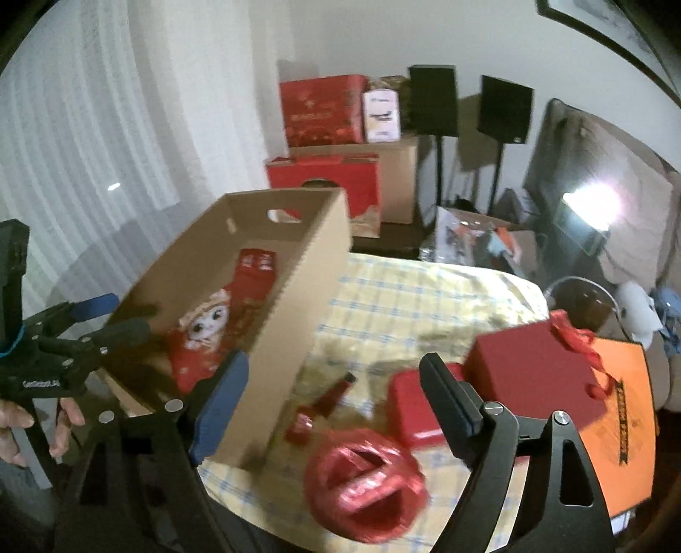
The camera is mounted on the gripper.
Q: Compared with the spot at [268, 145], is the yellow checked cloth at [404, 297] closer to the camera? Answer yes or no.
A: Yes
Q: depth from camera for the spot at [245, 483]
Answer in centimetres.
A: 20.5 cm
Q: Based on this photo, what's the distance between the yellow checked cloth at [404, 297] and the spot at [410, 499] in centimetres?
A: 27.5 cm
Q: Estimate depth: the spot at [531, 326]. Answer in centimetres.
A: 19.7 cm
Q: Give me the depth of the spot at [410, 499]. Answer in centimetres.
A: 13.1 cm
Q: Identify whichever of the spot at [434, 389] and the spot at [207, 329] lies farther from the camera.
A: The spot at [207, 329]
